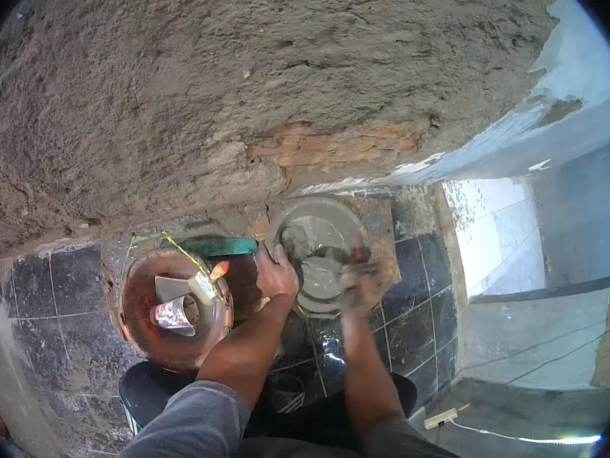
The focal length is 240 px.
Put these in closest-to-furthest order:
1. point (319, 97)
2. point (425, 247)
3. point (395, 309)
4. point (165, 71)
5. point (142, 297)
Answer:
point (165, 71), point (319, 97), point (142, 297), point (395, 309), point (425, 247)

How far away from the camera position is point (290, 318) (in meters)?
0.721

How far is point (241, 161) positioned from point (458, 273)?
1132 millimetres

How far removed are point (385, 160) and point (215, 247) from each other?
57.4 centimetres

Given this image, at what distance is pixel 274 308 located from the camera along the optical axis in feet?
1.543

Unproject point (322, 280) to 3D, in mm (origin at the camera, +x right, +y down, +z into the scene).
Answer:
(45, 135, 613)

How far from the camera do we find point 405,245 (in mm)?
991

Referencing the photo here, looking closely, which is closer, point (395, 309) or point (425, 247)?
point (395, 309)

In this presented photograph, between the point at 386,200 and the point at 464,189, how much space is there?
0.627 m

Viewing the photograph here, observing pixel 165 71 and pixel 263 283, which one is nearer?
pixel 165 71

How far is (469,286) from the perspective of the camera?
100.2cm

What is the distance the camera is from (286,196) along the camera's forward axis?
754 mm

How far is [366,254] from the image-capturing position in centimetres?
64.1

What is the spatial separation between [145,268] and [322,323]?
0.557 meters

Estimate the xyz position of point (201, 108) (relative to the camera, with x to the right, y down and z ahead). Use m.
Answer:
(-0.141, -0.166, 0.271)

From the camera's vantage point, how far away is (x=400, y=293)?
2.951ft

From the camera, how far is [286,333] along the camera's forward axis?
0.707 m

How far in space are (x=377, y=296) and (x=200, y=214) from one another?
1.855 feet

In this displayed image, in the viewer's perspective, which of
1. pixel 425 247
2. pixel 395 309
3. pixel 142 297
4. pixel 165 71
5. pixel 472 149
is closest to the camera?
pixel 165 71

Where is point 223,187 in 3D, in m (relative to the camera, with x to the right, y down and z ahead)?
(-0.208, -0.107, 0.574)

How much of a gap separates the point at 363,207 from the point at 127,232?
855 millimetres

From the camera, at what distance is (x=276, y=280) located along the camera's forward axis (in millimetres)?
516

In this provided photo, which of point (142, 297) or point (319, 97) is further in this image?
point (142, 297)
